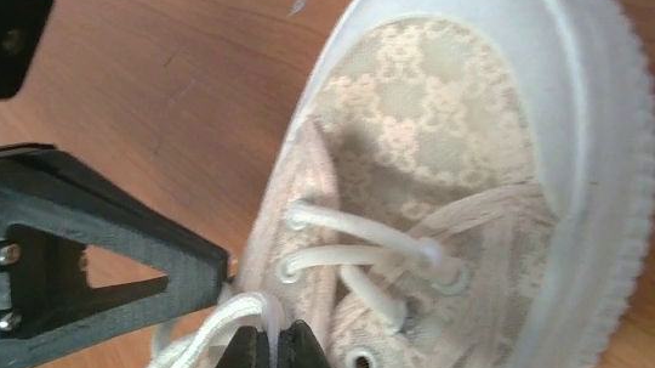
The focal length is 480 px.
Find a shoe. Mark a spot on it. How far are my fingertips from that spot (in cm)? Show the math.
Where the fingertips would meet: at (272, 348), depth ~ 9.5 cm
Shoe: at (451, 226), depth ~ 11.1 cm
Forward = object depth - fingertip depth = 11.1 - 9.5 = 1.6 cm
Right of the fingertips ~ 4.2 cm
Down from the fingertips ~ -2.3 cm
Straight-line distance = sqrt(forward**2 + right**2 + down**2) = sqrt(1.6**2 + 4.2**2 + (-2.3)**2) = 5.0 cm
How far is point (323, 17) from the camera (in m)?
0.211
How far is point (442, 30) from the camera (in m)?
0.117
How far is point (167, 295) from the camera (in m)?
0.143
